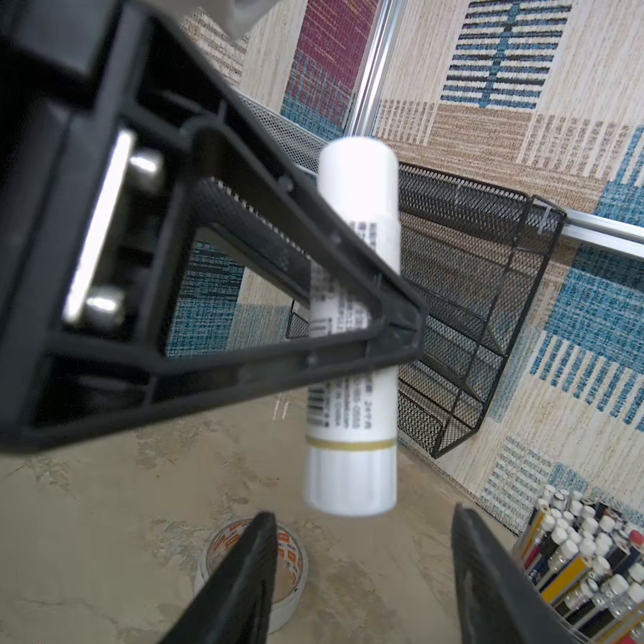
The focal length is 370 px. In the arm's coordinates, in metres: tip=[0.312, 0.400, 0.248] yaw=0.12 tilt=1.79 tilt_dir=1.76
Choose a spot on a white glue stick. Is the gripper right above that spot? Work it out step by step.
White glue stick: pixel (351, 472)
Going straight down, the gripper lands at: (361, 536)
Error right in the picture ≈ -0.008 m
Error up in the picture ≈ -0.001 m
Picture right, in the arm's axes = (cos(yaw), sin(yaw)) = (cos(0.12), sin(0.12)) = (0.993, 0.120)
Picture up, in the arm's axes = (-sin(yaw), cos(yaw)) = (-0.120, 0.993)
Move = error right · picture right + error up · picture up = -0.008 · (0.993, 0.120) + (-0.001) · (-0.120, 0.993) = (-0.008, -0.002) m
New position = tip + move = (0.312, 0.400) + (-0.008, -0.002) = (0.304, 0.398) m
Length of the move = √((-0.008)² + (-0.002)²) = 0.008 m
Lined up (within 0.02 m)? 0.008 < 0.02, so yes
